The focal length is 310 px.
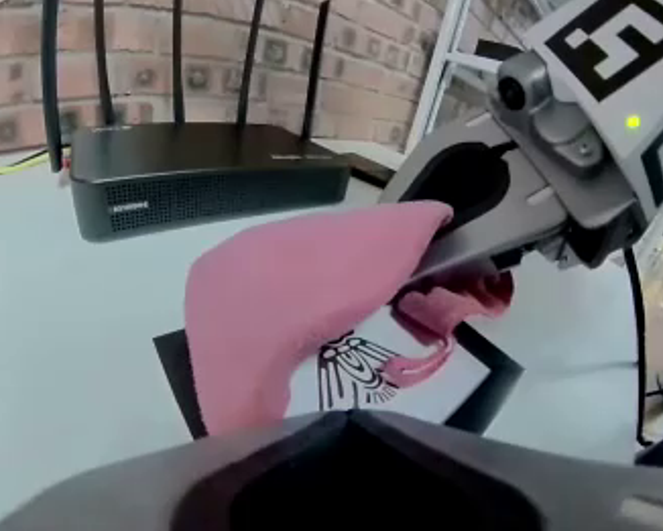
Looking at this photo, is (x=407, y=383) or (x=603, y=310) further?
(x=603, y=310)

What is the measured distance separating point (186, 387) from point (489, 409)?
140 mm

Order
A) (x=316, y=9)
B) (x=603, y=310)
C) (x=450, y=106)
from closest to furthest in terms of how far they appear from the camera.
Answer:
(x=603, y=310), (x=316, y=9), (x=450, y=106)

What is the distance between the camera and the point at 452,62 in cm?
63.8

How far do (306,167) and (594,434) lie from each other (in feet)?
0.951

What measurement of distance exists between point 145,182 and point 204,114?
1.084ft

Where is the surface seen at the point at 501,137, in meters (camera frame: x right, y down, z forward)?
(0.092, -0.070, 0.146)

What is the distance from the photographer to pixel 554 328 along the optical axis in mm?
210

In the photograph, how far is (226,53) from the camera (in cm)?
41.0

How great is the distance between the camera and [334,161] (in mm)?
296

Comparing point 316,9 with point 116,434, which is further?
point 316,9

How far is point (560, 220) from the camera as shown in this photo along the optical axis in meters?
0.114

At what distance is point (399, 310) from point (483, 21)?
1.054 meters

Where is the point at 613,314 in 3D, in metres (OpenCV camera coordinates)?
(0.296, 0.052, 0.251)

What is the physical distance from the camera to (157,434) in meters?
0.100

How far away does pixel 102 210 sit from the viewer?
174 millimetres

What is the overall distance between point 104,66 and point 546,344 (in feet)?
1.576

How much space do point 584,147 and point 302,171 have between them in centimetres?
21.5

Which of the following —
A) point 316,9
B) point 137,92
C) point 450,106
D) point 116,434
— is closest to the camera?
point 116,434

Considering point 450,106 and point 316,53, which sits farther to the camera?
point 450,106

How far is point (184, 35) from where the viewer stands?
1.165 feet

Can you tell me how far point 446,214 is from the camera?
0.140 meters

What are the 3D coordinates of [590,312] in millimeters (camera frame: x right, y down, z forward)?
(255, 47, 244)
